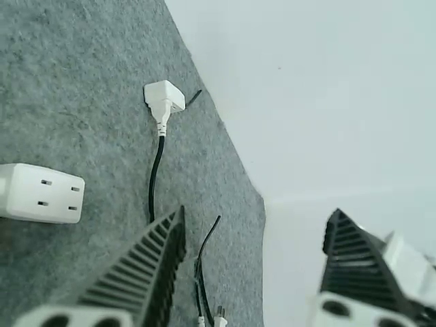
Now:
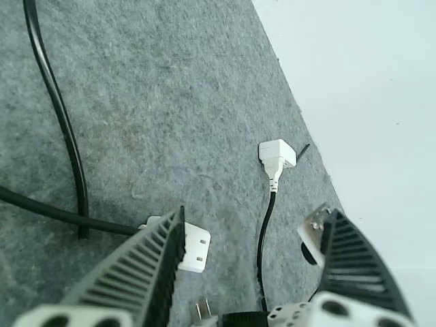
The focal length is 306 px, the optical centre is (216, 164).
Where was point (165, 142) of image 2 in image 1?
[12, 75]
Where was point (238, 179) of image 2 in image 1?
[121, 123]
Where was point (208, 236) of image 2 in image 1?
[81, 183]
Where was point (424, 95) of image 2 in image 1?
[300, 39]
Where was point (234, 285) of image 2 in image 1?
[124, 233]
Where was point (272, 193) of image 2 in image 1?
[161, 138]
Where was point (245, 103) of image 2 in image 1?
[124, 39]
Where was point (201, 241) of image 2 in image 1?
[72, 188]
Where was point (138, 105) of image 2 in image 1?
out of view
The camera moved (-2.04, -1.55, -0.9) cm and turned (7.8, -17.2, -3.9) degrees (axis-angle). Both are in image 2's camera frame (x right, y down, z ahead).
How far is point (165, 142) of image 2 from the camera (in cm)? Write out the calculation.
Same point in image 1: (12, 75)
Lens distortion: small
With the camera's turn undone = (12, 75) rotated by (-7.8, 17.2, 3.9) degrees = (133, 119)
Disparity in x = 133 - 165 = -32 px
Pixels from centre = 133 - 216 = -83 px
Depth = (focal length × move right - pixels from centre × move ahead) / disparity = (306 × (-2.04) - (-83) × (-0.9)) / (-32) = (-624.24 - 74.7) / (-32) = -698.94 / (-32) = 21.8 cm
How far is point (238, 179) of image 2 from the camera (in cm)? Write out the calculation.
Same point in image 1: (121, 123)
Lens distortion: small
With the camera's turn undone = (121, 123) rotated by (-7.8, 17.2, 3.9) degrees = (218, 163)
Disparity in x = 218 - 238 = -20 px
Pixels from centre = 218 - 216 = 2 px
Depth = (focal length × move right - pixels from centre × move ahead) / disparity = (306 × (-2.04) - 2 × (-0.9)) / (-20) = (-624.24 - (-1.8)) / (-20) = -622.44 / (-20) = 31.1 cm
